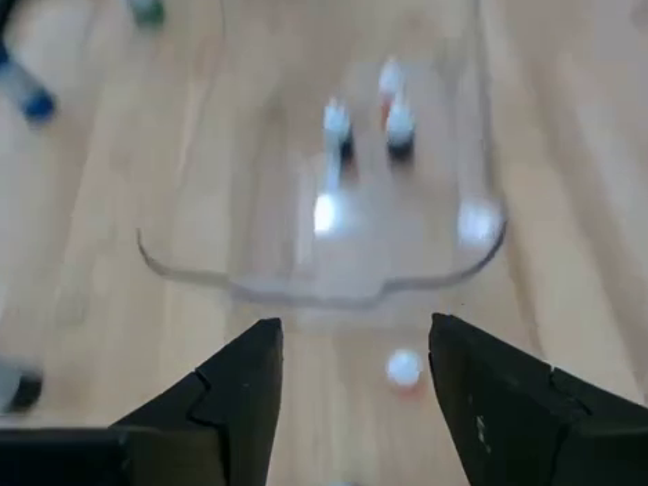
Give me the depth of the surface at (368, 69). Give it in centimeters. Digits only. 36.9
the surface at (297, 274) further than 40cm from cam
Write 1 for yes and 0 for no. 0
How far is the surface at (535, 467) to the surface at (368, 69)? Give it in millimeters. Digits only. 351
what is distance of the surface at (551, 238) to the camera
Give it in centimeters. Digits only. 27.6
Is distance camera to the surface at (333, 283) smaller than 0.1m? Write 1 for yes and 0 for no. 0
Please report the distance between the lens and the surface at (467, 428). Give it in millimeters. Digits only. 85
